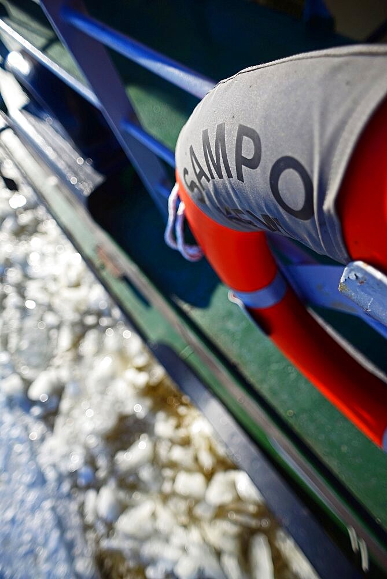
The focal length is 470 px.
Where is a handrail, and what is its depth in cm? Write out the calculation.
Position in the image: (140, 54)
Opposite edges: (61, 11), (209, 91)
Size in pixels = sqrt((209 - 61)**2 + (91 - 11)**2) = 168 px
Actual size ~ 35.0 cm
Depth = focal length * actual size / size in pixels = 470 * 35.0 / 168 = 97.9 cm
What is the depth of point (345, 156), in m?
0.490
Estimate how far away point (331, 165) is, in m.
0.505
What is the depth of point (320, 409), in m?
1.295
